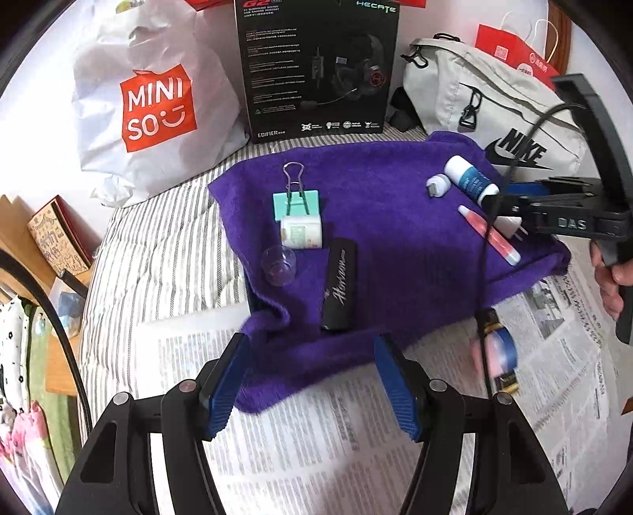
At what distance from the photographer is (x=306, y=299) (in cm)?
18.1

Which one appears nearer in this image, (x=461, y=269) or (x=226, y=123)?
(x=461, y=269)

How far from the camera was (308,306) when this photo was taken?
0.177 meters

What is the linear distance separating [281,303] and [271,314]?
0.022 meters

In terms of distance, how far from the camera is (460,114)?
26.0 cm

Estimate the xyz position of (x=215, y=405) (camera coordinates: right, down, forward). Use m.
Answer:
(-0.033, 0.048, 0.064)

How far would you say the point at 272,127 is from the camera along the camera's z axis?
1.022 ft

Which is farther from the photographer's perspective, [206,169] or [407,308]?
[206,169]

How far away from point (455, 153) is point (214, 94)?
0.316 metres

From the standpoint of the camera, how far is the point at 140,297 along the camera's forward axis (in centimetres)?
18.6

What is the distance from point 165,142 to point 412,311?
11.54 inches

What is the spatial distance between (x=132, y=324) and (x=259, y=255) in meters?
0.139

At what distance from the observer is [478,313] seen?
0.170 m

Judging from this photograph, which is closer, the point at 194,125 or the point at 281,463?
the point at 281,463

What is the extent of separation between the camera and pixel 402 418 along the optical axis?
2.64 inches

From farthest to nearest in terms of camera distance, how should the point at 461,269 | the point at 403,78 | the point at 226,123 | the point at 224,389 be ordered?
the point at 403,78 > the point at 226,123 > the point at 461,269 > the point at 224,389

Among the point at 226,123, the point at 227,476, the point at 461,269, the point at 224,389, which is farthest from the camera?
the point at 226,123

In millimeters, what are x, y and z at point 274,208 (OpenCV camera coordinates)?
(-41, -48, 232)

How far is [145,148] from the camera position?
19.8cm

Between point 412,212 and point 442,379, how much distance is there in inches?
6.38

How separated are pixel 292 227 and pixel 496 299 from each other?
0.193 m

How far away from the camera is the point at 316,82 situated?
0.880 ft

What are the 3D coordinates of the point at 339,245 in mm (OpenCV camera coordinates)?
(19, -9, 196)
